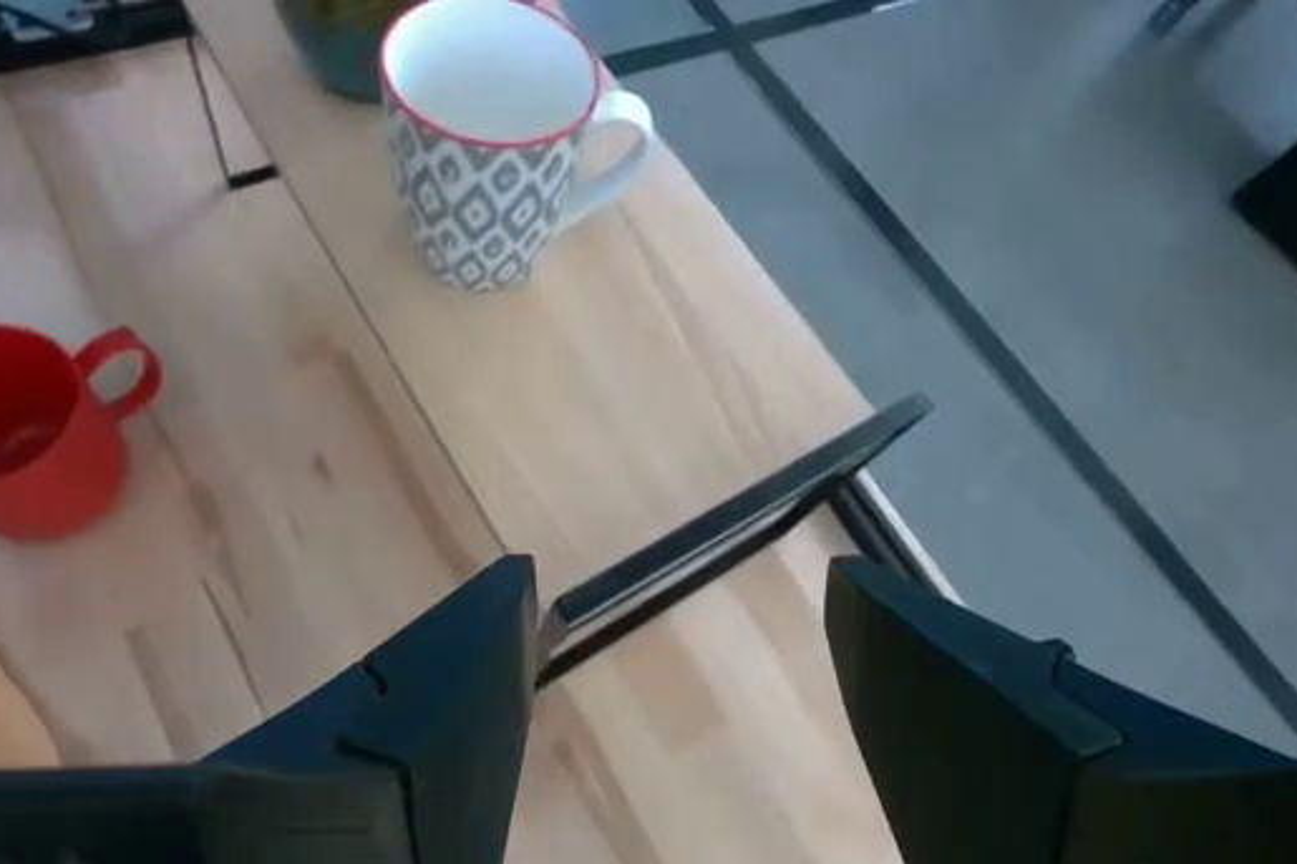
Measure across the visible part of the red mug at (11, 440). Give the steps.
Actual size ≈ 10.5 cm
Endpoints: (9, 534), (14, 328)
Apparent size = √((14 − 9)² + (534 − 328)²) = 206 px
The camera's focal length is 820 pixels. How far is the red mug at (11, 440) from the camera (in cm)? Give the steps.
Depth = focal length × actual size / apparent size = 820 × 10.5 / 206 = 41.8 cm
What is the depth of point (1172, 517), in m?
1.722
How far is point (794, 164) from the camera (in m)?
1.904
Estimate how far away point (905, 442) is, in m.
1.644
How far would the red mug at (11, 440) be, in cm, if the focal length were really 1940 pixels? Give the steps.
Depth = focal length × actual size / apparent size = 1940 × 10.5 / 206 = 98.9 cm
